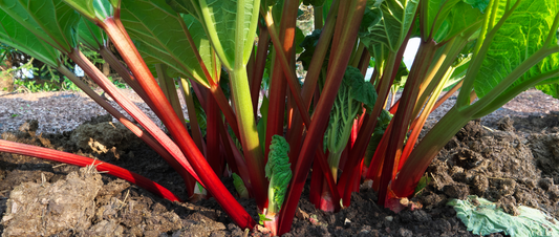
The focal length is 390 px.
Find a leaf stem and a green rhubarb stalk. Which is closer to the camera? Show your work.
Leaf stem: at (176, 125), depth ≈ 56.6 cm
Green rhubarb stalk: at (346, 113), depth ≈ 62.8 cm
Depths: 56.6 < 62.8
Answer: leaf stem
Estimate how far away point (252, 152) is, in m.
0.585
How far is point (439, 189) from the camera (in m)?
0.704
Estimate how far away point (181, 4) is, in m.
0.503
